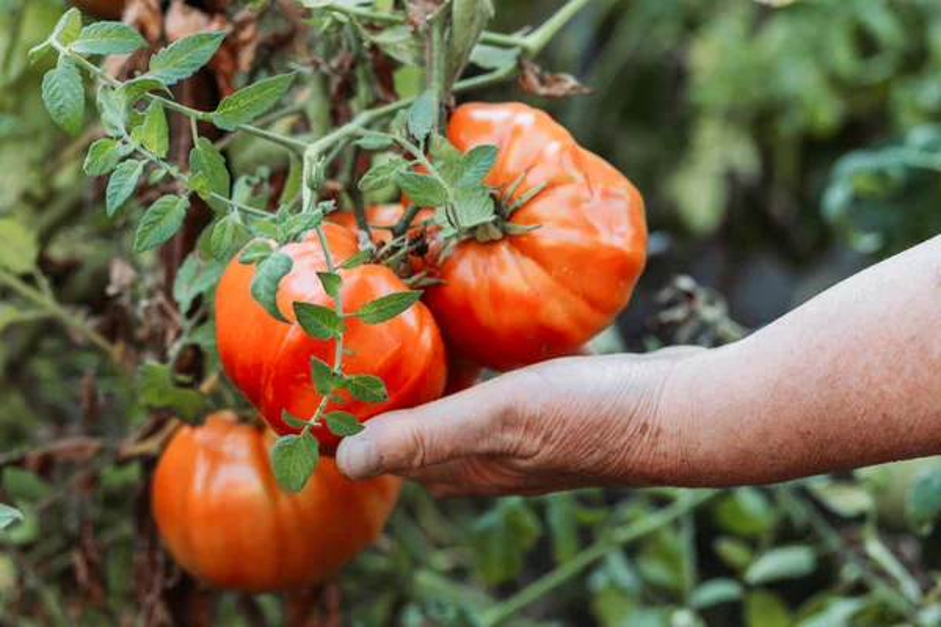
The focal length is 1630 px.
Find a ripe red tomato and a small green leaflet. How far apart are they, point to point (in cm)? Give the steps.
Ripe red tomato: pixel (548, 257), depth: about 62.4 cm
Small green leaflet: pixel (251, 101), depth: about 56.1 cm
Offset in the image plane: about 11.7 cm
Depth offset = 62.4 - 56.1 = 6.3 cm
Straight-line distance = sqrt(offset in the image plane^2 + depth offset^2) = sqrt(11.7^2 + 6.3^2) = 13.3 cm
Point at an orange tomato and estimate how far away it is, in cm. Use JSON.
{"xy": [257, 513], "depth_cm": 70.1}
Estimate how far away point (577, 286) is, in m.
0.627
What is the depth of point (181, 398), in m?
0.701
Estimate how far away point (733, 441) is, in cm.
63.8
